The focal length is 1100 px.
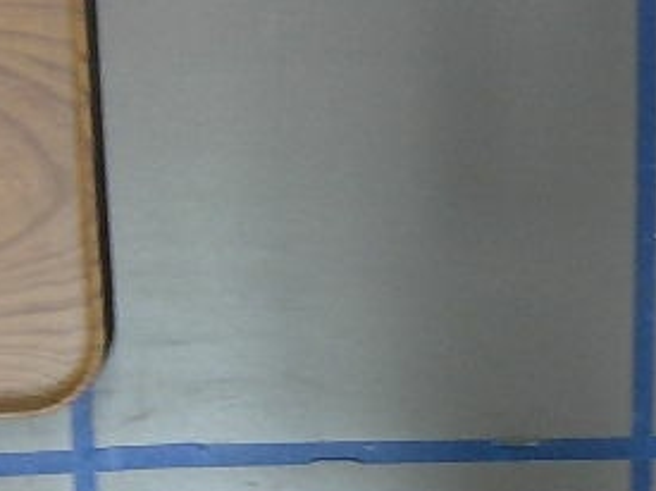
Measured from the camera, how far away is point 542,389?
1.558 ft

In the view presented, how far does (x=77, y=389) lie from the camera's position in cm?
46.6

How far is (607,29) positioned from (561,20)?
0.020 meters

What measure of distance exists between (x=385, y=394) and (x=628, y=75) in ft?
0.564

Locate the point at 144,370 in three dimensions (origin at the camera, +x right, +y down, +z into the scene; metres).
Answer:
(-0.079, 0.054, 0.477)

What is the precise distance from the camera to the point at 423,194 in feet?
1.544

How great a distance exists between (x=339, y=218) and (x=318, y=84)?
0.057 meters

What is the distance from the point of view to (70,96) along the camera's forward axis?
46.8 centimetres

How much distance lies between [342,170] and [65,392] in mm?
151

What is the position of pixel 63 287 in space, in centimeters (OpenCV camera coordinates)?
(-11.2, 1.8, 47.3)

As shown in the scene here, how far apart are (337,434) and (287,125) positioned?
135 millimetres

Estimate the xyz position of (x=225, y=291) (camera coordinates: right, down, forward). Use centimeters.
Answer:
(-4.4, 2.0, 47.4)

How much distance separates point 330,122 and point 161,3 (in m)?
0.087

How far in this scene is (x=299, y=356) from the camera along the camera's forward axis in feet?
1.561

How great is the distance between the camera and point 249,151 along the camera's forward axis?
1.545 ft

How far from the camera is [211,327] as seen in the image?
47.5cm

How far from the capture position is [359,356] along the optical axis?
47.5 centimetres

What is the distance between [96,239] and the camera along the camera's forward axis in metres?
0.471
